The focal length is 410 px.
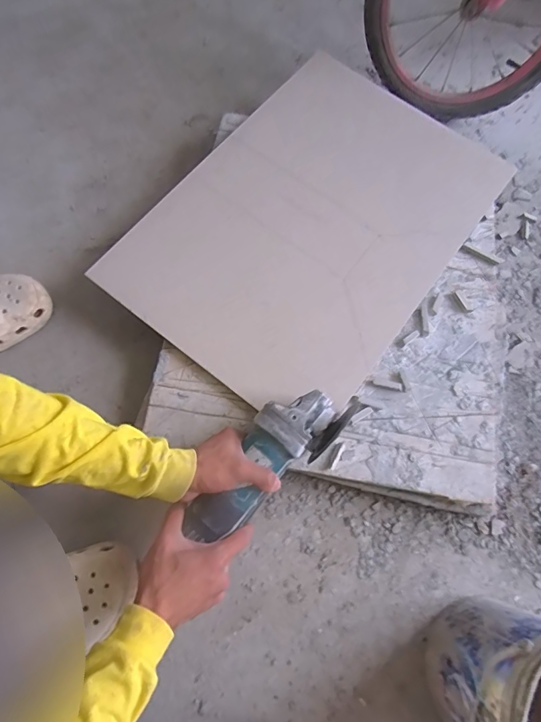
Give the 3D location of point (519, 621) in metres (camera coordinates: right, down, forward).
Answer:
(0.259, 0.270, 0.420)

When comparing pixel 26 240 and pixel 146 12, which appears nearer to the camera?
pixel 26 240

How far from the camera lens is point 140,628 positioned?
1.216 feet

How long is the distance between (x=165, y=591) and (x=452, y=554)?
15.34 inches

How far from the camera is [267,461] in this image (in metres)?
0.47

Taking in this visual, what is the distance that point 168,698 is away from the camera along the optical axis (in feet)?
1.57

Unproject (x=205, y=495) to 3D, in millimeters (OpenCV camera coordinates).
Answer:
(-75, 154, 463)

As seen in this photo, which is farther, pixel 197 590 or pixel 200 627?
pixel 200 627

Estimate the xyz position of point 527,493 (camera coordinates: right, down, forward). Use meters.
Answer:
(0.374, 0.192, 0.588)

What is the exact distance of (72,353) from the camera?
62.3 centimetres

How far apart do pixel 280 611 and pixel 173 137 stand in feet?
2.69

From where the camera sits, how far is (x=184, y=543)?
0.44m

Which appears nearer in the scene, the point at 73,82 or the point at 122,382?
the point at 122,382

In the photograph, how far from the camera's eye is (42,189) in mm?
708

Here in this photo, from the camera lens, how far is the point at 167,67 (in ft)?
2.63

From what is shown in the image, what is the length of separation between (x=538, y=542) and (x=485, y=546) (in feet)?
0.25

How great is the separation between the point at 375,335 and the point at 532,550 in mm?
366

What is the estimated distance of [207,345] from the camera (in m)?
0.57

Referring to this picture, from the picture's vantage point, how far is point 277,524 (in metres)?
0.55

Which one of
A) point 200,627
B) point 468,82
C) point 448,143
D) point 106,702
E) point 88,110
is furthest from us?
point 468,82

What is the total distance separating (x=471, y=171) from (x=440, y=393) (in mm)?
380

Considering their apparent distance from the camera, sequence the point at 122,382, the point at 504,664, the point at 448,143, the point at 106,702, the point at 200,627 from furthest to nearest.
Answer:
the point at 448,143
the point at 122,382
the point at 200,627
the point at 504,664
the point at 106,702

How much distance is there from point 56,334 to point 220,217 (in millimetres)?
312
